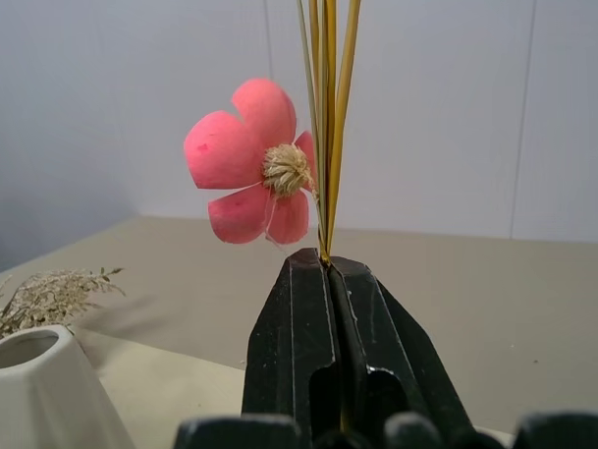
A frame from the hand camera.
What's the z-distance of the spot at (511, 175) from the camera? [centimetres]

57

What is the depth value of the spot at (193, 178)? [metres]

0.10

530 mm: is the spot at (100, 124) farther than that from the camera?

Yes

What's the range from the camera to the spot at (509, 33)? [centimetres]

52

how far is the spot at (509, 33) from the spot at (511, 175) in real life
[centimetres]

19

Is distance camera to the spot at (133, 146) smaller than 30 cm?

No

